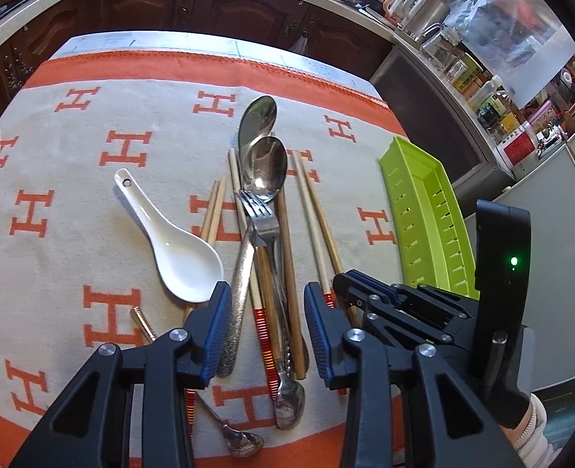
Question: Determine the distance from the spot at pixel [340, 86] to the spot at pixel [386, 315]. Give it in cm.
Answer: 41.9

Question: Tell me the distance from the viewpoint to the spot at pixel [386, 315]. Give it in cm.
Answer: 13.7

Question: Distance from camera to the spot at pixel [148, 238]: does it exceed 30 cm?
Answer: No.

Question: The spot at pixel [82, 90]: more than 10 cm from the lens or not?
Answer: Yes.

Question: How much farther from the camera is the spot at pixel [359, 255] than the spot at pixel [237, 194] (cm)?
Answer: 3.5

Question: Tell me the distance between the camera and the spot at pixel [129, 136]. Give it in cm.
Answer: 18.6

